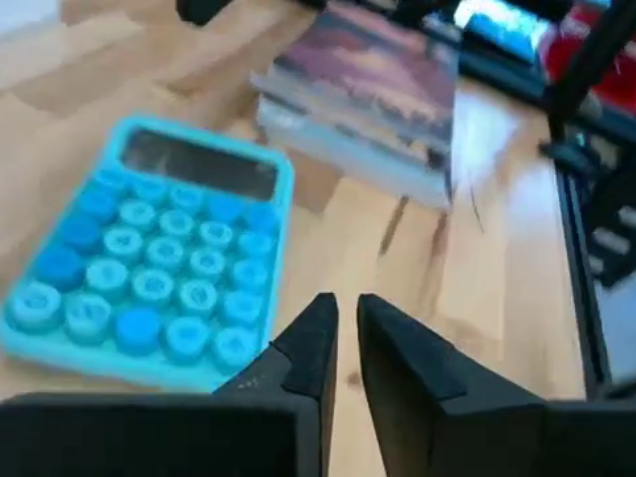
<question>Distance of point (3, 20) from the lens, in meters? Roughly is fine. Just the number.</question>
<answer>0.31</answer>
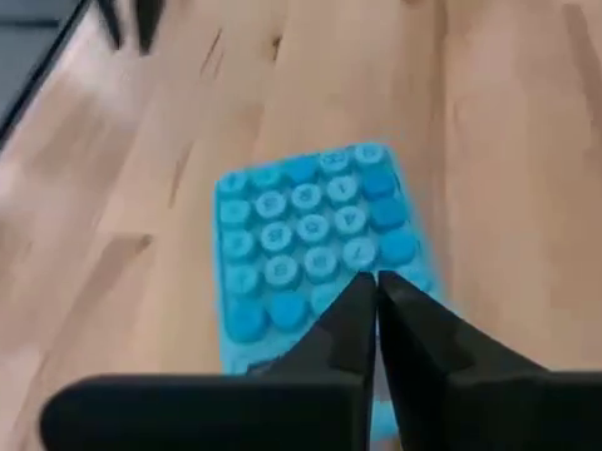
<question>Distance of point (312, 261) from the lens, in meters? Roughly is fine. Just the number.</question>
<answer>0.18</answer>
